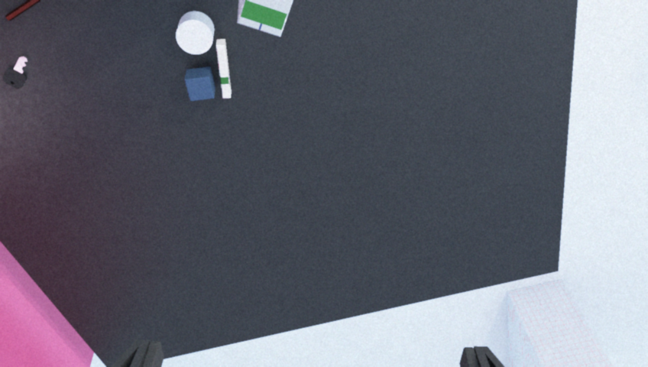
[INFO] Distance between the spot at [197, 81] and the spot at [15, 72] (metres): 0.187 m
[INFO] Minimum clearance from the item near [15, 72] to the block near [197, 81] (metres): 0.158 m
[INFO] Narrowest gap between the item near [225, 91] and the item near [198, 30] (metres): 0.005 m
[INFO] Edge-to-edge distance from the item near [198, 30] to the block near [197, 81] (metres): 0.025 m
